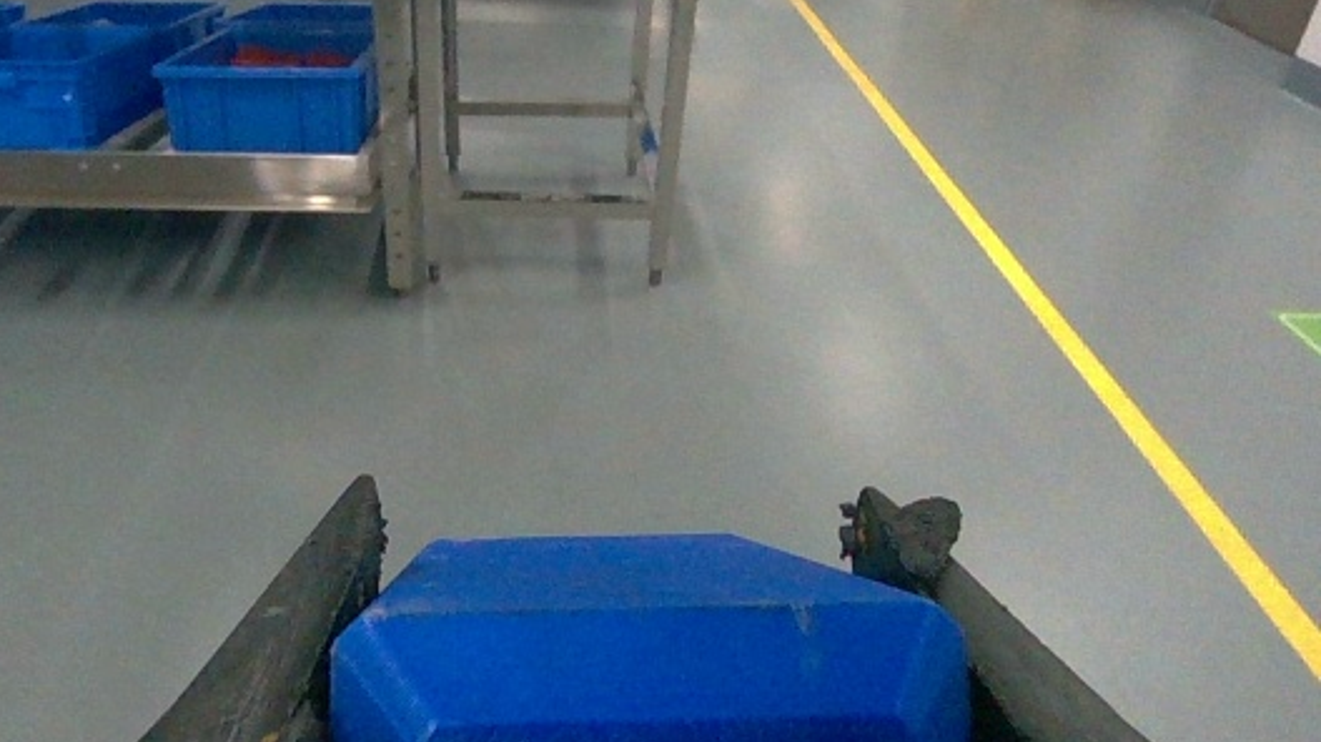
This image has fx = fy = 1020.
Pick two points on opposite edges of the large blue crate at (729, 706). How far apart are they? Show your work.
Physical size ≈ 4.3 cm
Endpoints: (332, 706), (968, 706)
Size in pixels = 968 − 332 = 636 px
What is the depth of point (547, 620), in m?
0.068
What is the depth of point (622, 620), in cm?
6.8
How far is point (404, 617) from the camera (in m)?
0.069
